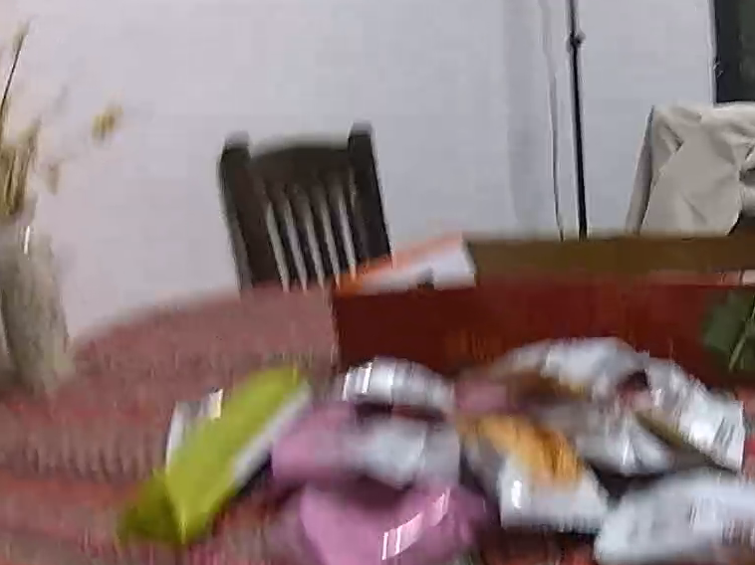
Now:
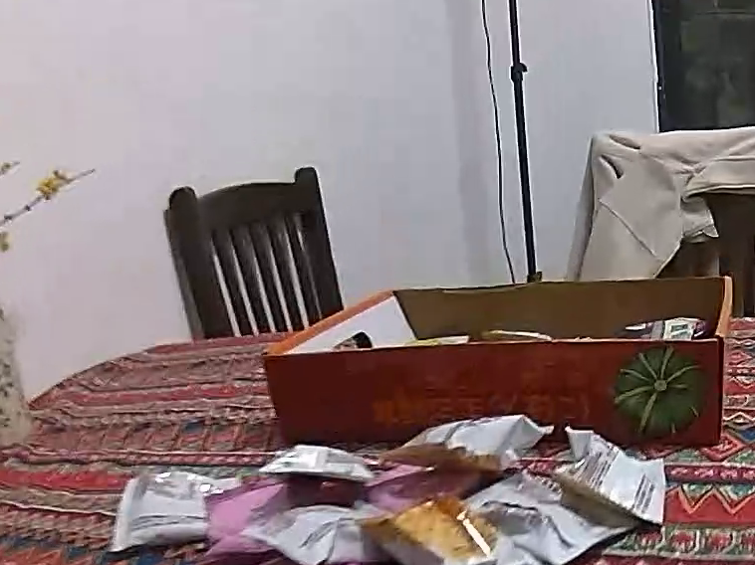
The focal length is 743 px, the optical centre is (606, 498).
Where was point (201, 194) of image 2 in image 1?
[255, 147]
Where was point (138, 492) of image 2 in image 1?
[193, 423]
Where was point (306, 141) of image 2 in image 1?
[361, 101]
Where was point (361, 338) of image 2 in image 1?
[428, 279]
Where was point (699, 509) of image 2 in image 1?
out of view
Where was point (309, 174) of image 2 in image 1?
[363, 132]
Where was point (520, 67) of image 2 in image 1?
[577, 37]
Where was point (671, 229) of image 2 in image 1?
[730, 201]
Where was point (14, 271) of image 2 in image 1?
[60, 215]
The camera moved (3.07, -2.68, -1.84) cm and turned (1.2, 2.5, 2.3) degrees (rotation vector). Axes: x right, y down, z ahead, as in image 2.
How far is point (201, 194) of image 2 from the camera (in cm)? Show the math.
Match in image 1: (255, 147)
Lens distortion: too large to triangulate
Depth by eye ~ 102.4 cm
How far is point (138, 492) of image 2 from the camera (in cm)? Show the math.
Match in image 1: (193, 423)
Lens distortion: too large to triangulate
Depth by eye ~ 39.2 cm
